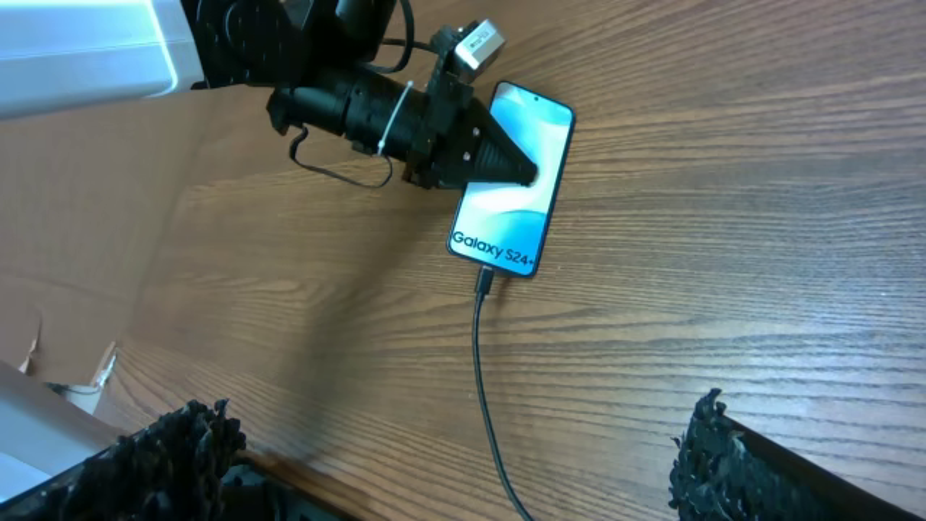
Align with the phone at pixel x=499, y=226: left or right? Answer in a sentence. The phone at pixel x=499, y=226 is positioned to the gripper's right.
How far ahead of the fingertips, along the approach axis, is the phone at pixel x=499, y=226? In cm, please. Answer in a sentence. Ignoring sideways offset, the phone at pixel x=499, y=226 is ahead of the fingertips along the gripper's axis by 29.0 cm.
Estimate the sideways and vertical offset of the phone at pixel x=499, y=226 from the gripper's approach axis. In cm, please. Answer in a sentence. The in-plane displacement from the gripper axis to the phone at pixel x=499, y=226 amounts to 3.1 cm to the right and 6.5 cm down.
